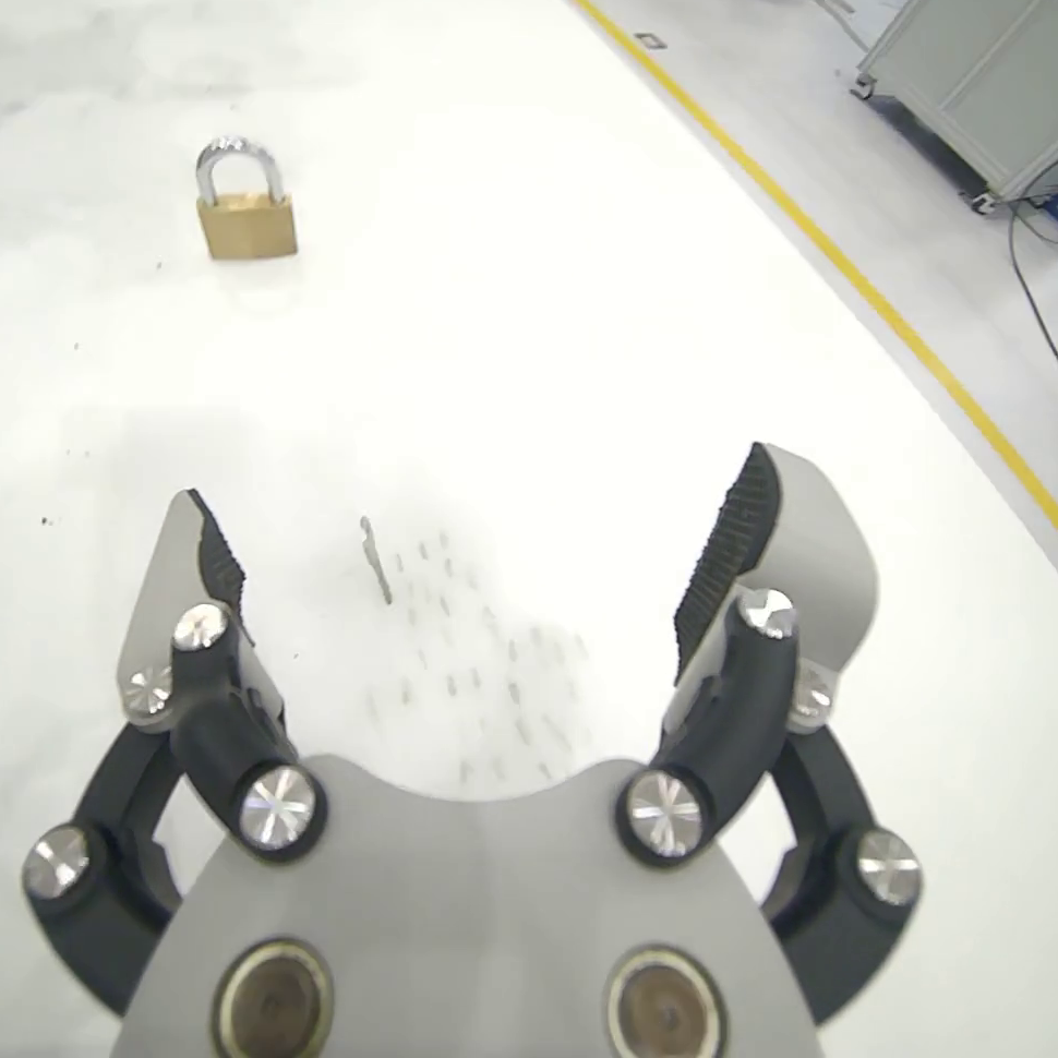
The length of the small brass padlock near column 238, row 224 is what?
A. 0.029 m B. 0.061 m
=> B
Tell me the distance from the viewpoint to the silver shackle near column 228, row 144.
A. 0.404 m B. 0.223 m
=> B
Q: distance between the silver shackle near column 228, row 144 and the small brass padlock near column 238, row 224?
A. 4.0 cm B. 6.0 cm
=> A
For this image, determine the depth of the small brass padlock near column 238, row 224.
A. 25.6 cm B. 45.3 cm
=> A
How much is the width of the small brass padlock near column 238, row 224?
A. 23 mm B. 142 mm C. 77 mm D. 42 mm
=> D
